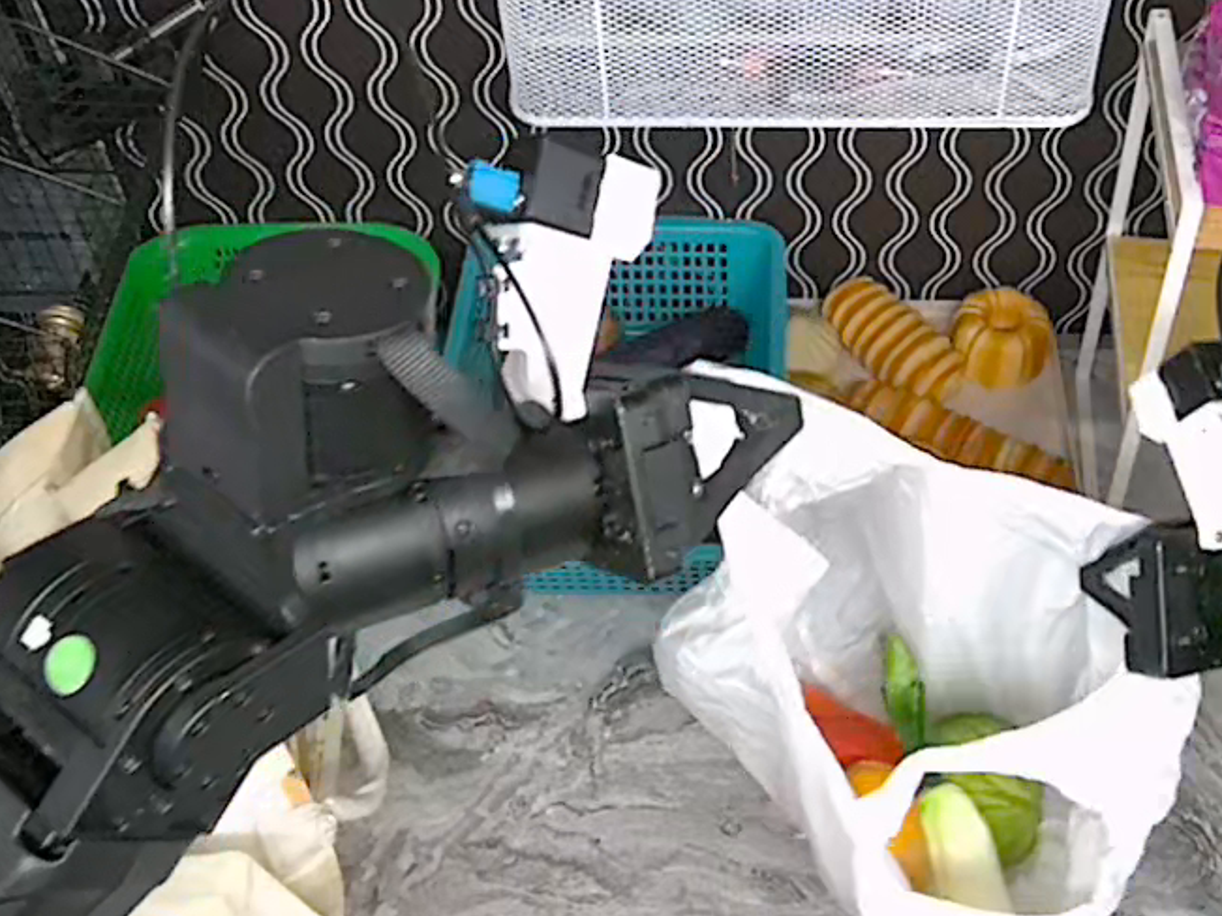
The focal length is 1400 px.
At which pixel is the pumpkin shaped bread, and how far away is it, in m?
(1005, 336), 1.180 m
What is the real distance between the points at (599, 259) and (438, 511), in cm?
10.1
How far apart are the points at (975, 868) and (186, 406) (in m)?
0.550
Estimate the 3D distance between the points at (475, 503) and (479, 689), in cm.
59.7
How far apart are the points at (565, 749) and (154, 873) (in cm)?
59.1
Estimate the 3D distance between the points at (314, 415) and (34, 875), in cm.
13.9
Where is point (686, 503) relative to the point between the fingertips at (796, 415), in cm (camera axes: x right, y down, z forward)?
-4.0, 3.3, -4.0
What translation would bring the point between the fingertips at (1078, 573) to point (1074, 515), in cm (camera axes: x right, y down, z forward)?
-1.6, -3.1, -6.2
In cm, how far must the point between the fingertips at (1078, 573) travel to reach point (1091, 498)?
7.7
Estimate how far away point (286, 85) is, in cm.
107.7
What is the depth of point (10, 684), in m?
0.376
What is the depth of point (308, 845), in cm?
71.9
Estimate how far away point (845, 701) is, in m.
0.894
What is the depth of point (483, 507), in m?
0.443
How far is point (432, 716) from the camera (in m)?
1.003
